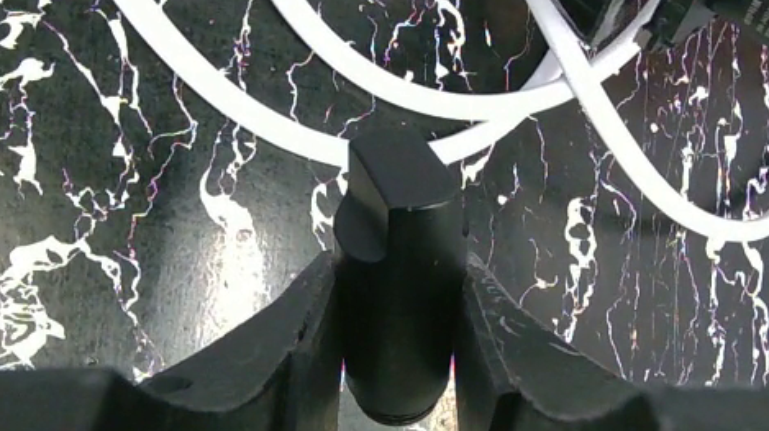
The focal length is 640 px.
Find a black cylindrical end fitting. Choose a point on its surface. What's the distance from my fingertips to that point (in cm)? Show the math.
Where the fingertips would meet: pixel (397, 264), depth ≈ 14.9 cm
Black cylindrical end fitting: pixel (397, 220), depth ≈ 10.2 cm
Ahead = object depth - fingertip depth = 10.2 - 14.9 = -4.7 cm
Right of the fingertips ≈ 0.1 cm
Down from the fingertips ≈ -1.3 cm
Straight-line distance = √(ahead² + right² + down²) = √((-4.7)² + 0.1² + (-1.3)²) = 4.9 cm
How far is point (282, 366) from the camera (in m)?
0.082
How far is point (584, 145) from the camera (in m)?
0.405
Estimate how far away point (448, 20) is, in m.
0.363
